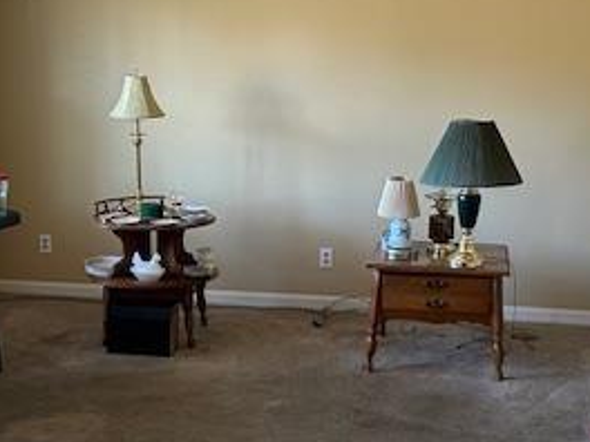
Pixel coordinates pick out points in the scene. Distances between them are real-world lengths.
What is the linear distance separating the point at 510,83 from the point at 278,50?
128 cm

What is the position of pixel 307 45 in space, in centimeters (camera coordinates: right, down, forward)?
(7, -96, 570)

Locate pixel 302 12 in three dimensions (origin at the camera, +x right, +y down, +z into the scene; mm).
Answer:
(43, -1135, 5678)

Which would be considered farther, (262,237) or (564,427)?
(262,237)

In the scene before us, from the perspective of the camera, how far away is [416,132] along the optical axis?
5.66 m

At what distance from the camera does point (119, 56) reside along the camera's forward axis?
19.3 ft

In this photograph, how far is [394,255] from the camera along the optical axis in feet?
15.2

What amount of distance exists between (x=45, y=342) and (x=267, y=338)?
110 cm

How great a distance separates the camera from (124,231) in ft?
16.0

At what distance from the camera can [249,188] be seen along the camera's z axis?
587cm

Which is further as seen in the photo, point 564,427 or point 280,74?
point 280,74

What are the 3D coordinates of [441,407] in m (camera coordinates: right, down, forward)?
(0.60, 0.77, 4.18)

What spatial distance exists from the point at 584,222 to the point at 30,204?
10.4 ft

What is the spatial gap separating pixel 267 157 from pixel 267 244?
0.50m

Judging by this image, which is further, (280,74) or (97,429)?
(280,74)

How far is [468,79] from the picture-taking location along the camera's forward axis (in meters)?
5.58

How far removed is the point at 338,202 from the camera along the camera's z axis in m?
5.80

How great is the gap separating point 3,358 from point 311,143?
205cm

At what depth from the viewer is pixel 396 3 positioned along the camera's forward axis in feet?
18.3

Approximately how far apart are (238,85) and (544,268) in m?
1.97

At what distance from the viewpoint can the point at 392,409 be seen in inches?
163
